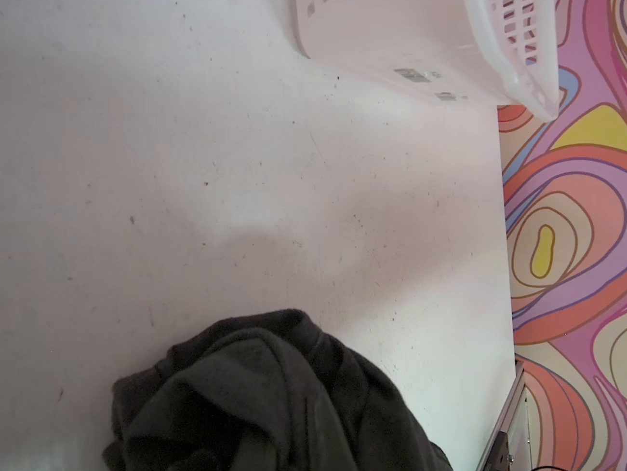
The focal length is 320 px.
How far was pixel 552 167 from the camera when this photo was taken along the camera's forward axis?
60.8 cm

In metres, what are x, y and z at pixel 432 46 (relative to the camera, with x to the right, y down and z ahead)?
(0.054, -0.082, 0.151)

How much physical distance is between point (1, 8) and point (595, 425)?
0.869 m

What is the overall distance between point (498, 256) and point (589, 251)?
177 mm

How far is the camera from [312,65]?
0.647 feet

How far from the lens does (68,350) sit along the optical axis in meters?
0.101

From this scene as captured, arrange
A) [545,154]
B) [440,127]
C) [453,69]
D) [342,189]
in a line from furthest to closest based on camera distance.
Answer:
1. [545,154]
2. [440,127]
3. [342,189]
4. [453,69]

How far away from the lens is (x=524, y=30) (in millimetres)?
290

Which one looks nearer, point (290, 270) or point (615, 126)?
point (290, 270)

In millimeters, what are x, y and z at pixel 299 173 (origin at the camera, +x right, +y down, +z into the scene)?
(-9, -33, 186)

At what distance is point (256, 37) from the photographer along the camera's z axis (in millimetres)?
163

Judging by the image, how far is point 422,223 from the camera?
0.321m

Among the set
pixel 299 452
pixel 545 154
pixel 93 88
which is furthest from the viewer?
pixel 545 154

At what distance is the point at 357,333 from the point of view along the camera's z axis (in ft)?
0.752

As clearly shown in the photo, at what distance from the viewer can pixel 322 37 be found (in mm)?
170

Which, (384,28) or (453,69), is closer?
(384,28)

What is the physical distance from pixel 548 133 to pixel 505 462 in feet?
1.681

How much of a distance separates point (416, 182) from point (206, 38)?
22.9cm

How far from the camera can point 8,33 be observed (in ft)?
0.293

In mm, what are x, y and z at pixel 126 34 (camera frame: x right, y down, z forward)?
(-70, -70, 115)

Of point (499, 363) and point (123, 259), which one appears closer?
point (123, 259)

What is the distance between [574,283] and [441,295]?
41.2cm

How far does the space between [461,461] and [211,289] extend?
1.290 feet
